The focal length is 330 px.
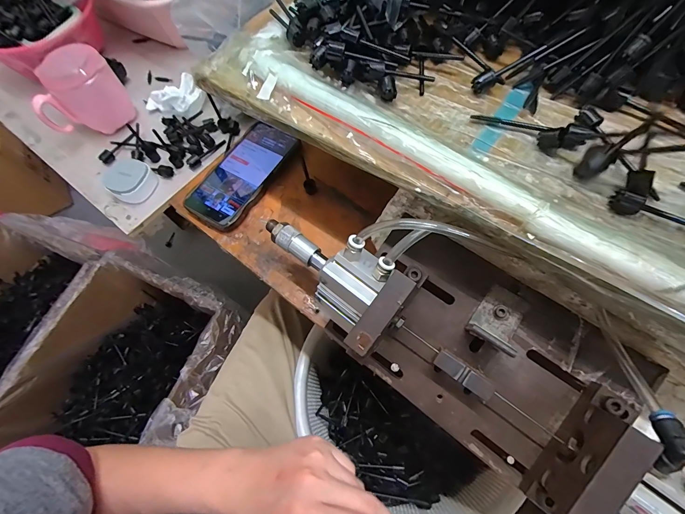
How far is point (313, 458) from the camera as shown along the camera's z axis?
251 mm

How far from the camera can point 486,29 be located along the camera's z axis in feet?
0.991

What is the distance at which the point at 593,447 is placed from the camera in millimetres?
217

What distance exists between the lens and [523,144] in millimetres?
264

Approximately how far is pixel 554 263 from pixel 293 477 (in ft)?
0.786

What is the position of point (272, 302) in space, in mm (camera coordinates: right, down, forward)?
(-118, 76, 548)

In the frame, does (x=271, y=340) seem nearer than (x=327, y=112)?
No

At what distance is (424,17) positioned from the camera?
0.324 metres

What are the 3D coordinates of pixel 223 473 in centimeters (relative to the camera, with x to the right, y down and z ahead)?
(-9.6, 17.4, 26.2)

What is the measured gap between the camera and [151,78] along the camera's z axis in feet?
1.733

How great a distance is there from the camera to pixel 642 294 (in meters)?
0.203

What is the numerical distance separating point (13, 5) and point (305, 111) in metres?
0.526

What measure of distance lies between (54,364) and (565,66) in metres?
0.959

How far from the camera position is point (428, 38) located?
303mm

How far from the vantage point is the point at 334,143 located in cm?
28.0

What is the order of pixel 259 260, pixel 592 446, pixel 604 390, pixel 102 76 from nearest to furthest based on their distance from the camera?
pixel 592 446
pixel 604 390
pixel 259 260
pixel 102 76

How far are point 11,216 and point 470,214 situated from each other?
106.5 centimetres

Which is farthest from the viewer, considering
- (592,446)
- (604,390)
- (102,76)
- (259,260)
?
(102,76)

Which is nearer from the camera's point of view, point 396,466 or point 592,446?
point 592,446

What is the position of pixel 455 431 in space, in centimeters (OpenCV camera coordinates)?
(10.0, 15.3, 28.6)

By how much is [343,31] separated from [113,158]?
1.250 ft

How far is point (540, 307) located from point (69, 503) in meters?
0.395

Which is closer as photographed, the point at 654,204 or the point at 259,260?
the point at 654,204
